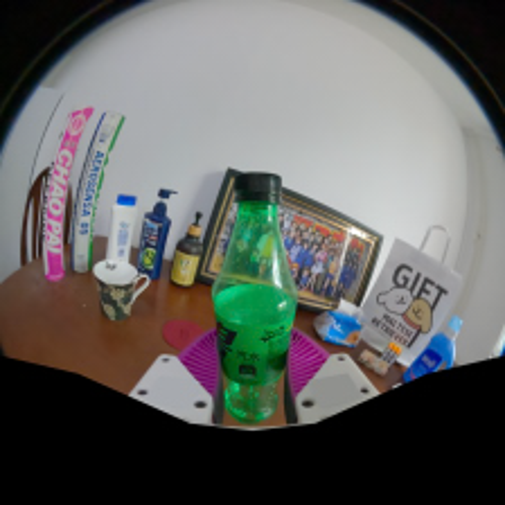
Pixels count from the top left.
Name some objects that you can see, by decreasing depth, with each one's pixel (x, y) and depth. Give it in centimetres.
1. framed group photo: [332, 255], 63.8 cm
2. blue wipes package: [337, 328], 48.9 cm
3. yellow black pump bottle: [188, 253], 48.5 cm
4. dark blue pump bottle: [154, 231], 44.8 cm
5. white bottle blue cap: [122, 199], 38.9 cm
6. red round coaster: [181, 334], 34.7 cm
7. floral mug: [116, 280], 31.7 cm
8. purple round basket: [305, 357], 10.1 cm
9. purple round basket: [201, 359], 9.9 cm

